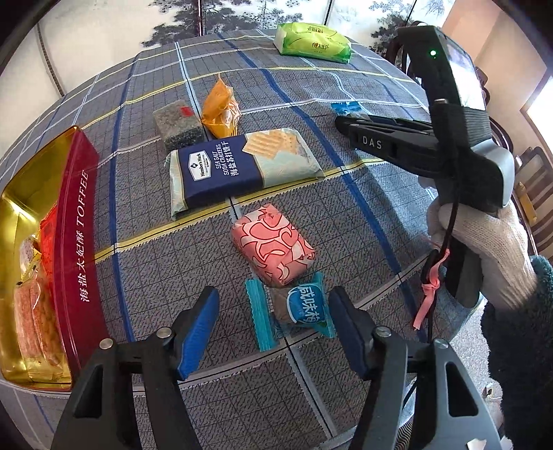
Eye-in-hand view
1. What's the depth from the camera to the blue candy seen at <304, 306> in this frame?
Relative to the camera, the blue candy seen at <304, 306> sits at a depth of 11.2 cm.
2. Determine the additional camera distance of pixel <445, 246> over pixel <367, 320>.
The depth offset of pixel <445, 246> relative to pixel <367, 320> is 2.9 cm.
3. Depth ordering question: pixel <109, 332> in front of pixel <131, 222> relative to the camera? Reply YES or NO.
YES
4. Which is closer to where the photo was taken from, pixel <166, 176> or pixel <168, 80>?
Of pixel <166, 176> and pixel <168, 80>, the one in front from the camera's view is pixel <166, 176>.
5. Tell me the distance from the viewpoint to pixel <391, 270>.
The estimated depth of pixel <391, 270> from the camera is 15.4 cm.
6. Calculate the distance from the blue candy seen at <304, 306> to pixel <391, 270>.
Pixel <391, 270> lies at a distance from the blue candy seen at <304, 306> of about 8.9 cm.
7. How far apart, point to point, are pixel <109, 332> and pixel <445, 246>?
The segment joining pixel <109, 332> and pixel <445, 246> has a length of 24.8 cm.
